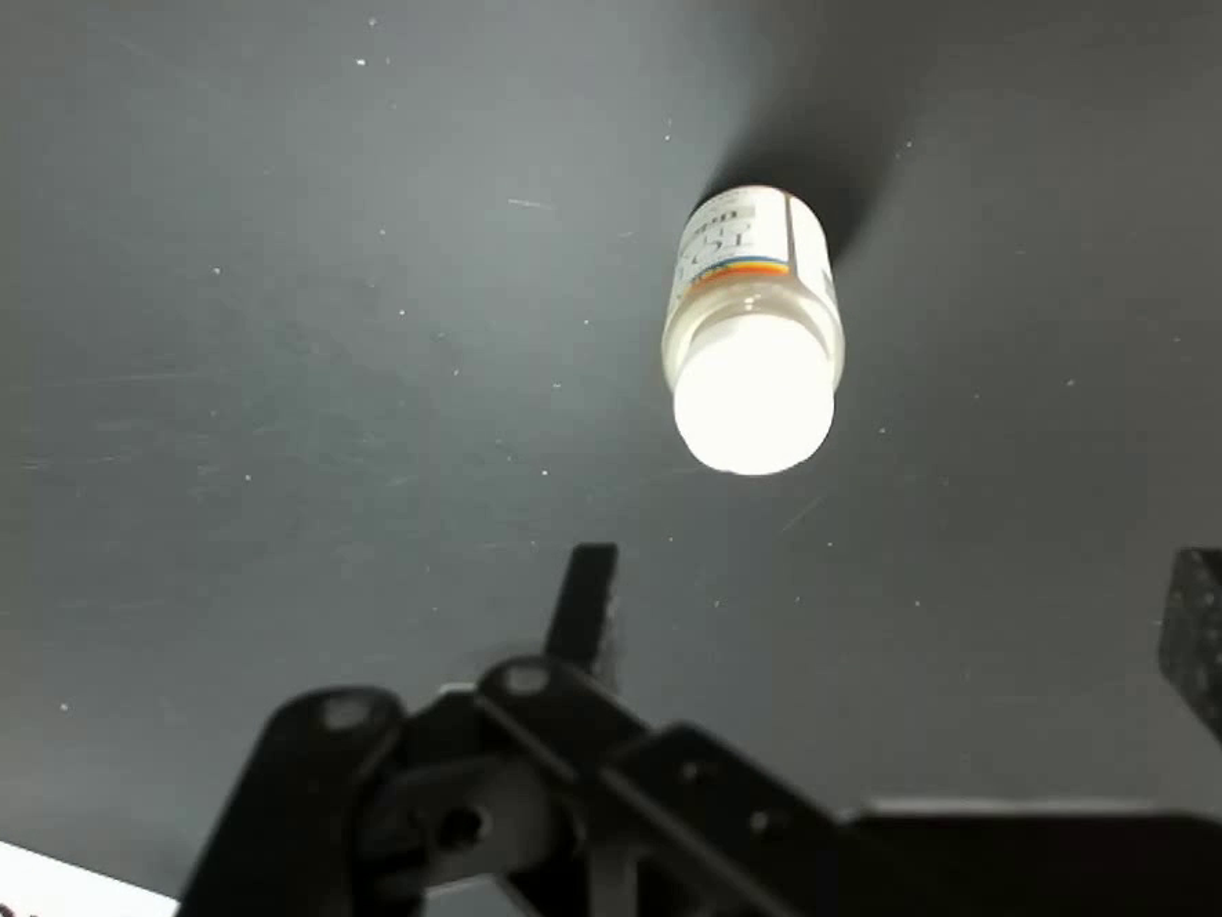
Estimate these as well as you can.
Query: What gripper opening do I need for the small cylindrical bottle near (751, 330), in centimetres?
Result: It measures about 4.8 cm.
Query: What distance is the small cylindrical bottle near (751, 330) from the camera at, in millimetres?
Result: The small cylindrical bottle near (751, 330) sits about 255 mm away.
